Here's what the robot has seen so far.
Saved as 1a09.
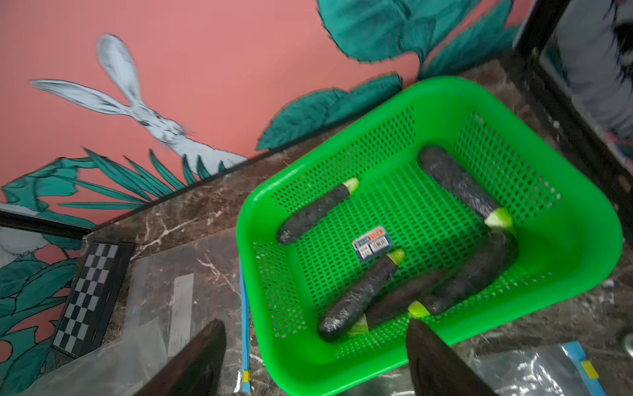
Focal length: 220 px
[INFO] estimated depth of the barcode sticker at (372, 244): 34.8 cm
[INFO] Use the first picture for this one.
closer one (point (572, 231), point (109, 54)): point (572, 231)
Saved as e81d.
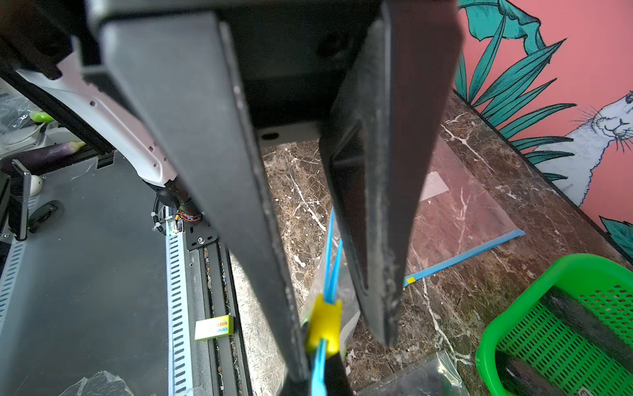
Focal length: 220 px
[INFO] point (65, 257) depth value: 50.7 cm
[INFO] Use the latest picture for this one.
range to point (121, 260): 49.1 cm
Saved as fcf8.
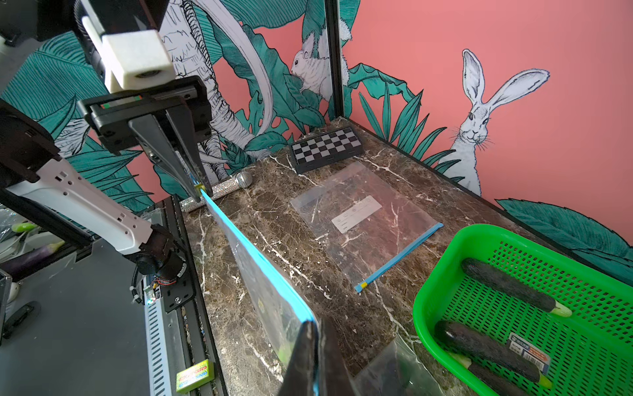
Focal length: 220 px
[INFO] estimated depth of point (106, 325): 52.4 cm
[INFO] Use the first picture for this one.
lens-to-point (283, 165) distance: 47.1 cm
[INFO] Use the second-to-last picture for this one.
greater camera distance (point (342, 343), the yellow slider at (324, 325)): point (342, 343)
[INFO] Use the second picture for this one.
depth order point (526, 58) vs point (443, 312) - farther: point (526, 58)
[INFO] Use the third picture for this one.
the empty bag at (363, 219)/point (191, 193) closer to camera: point (191, 193)
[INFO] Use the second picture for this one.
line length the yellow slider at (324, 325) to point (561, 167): 68.3 cm
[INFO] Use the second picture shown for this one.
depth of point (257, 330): 40.6 cm
